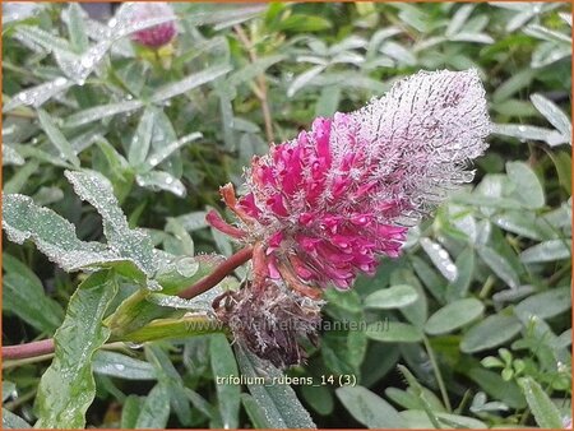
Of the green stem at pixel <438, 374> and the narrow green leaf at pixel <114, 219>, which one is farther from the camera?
the green stem
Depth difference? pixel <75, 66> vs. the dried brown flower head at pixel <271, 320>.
10.1 cm
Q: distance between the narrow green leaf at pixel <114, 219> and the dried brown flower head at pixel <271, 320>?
4.2 cm
